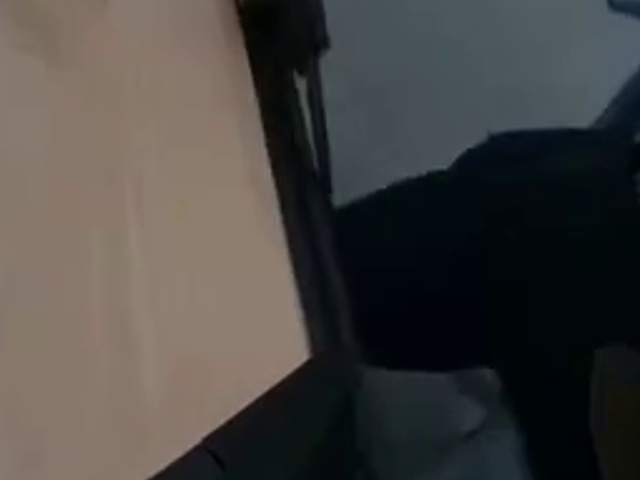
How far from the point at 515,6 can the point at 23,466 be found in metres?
1.879

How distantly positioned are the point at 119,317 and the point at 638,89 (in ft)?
2.933

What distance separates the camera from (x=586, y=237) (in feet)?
2.660

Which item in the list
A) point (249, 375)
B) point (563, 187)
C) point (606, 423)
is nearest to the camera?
point (606, 423)

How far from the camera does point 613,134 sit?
1.026 metres

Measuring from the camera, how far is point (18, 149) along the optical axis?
0.319 metres

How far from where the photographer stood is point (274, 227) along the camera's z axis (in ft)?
1.143

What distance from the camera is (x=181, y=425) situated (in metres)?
0.299

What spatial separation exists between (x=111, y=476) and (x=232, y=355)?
0.061m

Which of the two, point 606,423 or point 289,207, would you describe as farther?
point 289,207

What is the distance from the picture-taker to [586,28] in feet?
6.651

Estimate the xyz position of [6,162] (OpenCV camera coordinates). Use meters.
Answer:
(-0.114, -0.029, 0.314)

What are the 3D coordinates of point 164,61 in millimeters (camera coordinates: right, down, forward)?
(-67, -78, 366)

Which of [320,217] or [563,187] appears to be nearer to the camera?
[320,217]

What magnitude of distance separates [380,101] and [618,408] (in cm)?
152.3

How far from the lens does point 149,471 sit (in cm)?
28.7

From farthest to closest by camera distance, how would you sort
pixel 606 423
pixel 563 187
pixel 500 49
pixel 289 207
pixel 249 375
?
pixel 500 49, pixel 563 187, pixel 289 207, pixel 249 375, pixel 606 423

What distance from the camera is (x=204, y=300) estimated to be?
12.64 inches

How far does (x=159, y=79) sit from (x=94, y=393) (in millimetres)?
141

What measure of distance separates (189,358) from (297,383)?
0.226m

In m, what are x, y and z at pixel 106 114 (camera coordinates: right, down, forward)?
(-0.085, -0.051, 0.341)

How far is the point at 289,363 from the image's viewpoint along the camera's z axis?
0.321m

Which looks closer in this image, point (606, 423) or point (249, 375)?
point (606, 423)
